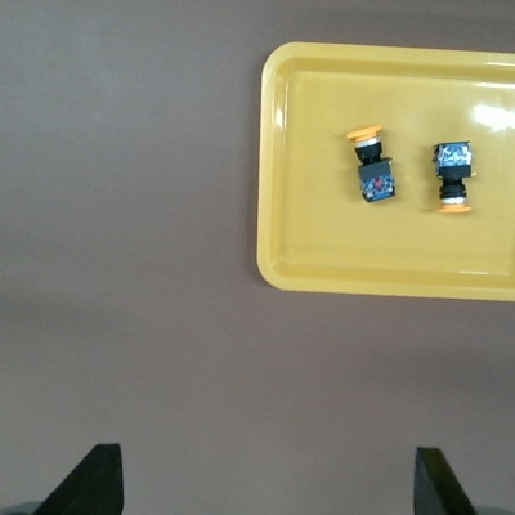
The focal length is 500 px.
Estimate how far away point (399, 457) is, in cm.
64.6
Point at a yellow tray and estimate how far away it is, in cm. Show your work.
Pixel: (326, 240)
Edge pixels: (409, 296), (421, 49)
Apparent span = √((421 - 409)² + (296 - 49)²) = 247 px
Physical span ≈ 26.9 cm
Depth = focal length · physical span / apparent span = 500 · 26.9 / 247 = 54.5 cm
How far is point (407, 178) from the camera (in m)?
0.573
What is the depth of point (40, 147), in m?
0.564
